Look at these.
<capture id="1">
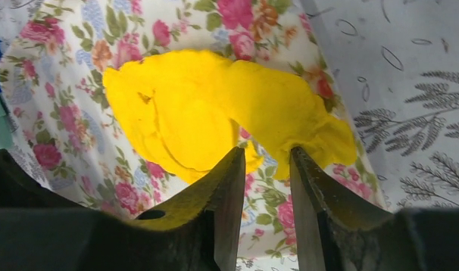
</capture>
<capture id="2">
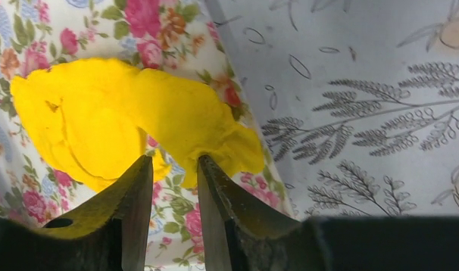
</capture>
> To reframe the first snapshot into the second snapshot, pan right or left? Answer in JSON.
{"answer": "right"}
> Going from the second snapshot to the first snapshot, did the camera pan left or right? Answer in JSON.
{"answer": "left"}
